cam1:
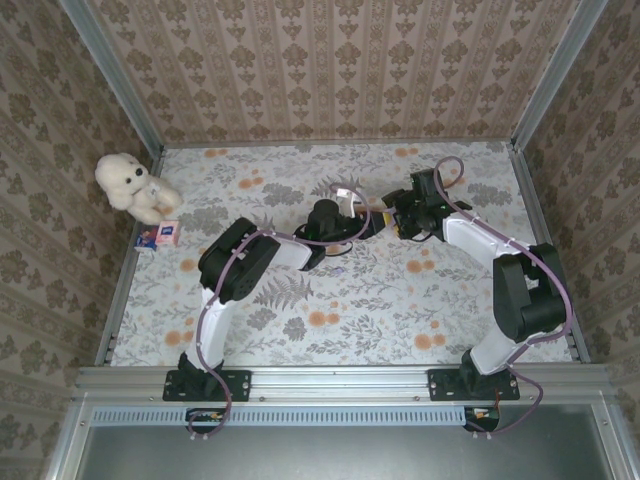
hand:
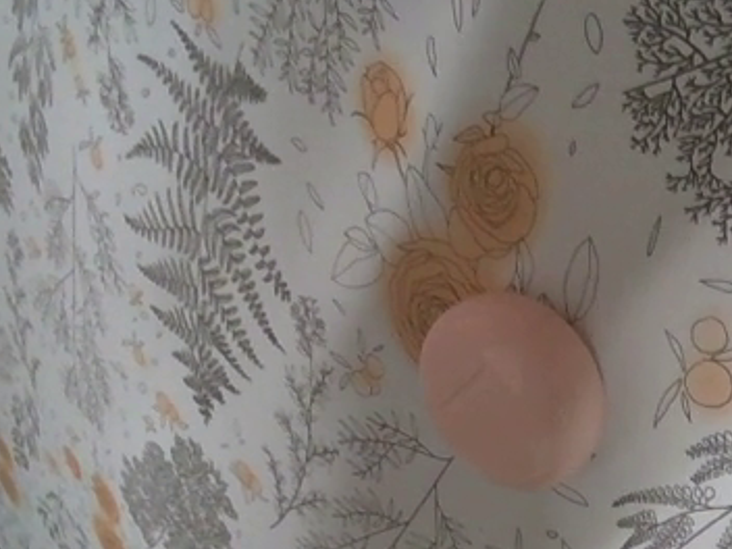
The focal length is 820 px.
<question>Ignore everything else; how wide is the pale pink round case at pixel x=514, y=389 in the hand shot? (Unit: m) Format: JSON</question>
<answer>{"value_m": 0.049}</answer>
